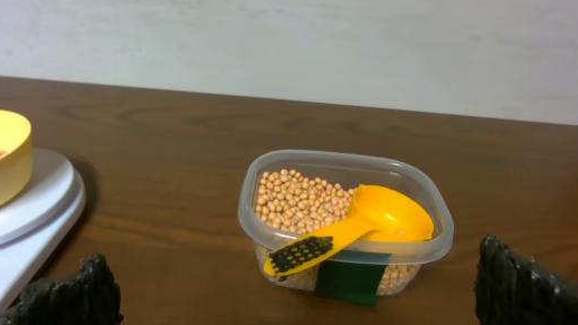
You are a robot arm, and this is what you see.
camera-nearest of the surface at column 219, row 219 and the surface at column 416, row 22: surface at column 219, row 219
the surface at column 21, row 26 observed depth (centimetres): 55.7
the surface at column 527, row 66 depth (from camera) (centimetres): 58.7
